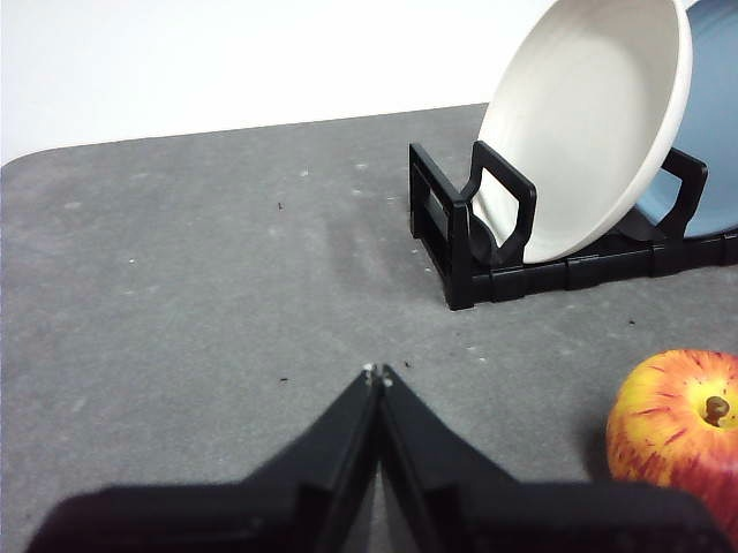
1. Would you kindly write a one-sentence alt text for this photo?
A black gripper reaches over a grey tabletop with an apple and a black rack holding a white plate and a light blue plate.
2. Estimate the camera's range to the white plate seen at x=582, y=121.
Approx. 376 millimeters
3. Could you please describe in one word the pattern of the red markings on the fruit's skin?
Streaky
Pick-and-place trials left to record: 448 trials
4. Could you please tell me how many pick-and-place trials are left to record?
448 trials
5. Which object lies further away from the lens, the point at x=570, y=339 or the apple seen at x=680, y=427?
The point at x=570, y=339
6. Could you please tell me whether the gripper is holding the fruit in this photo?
No, it isn't.
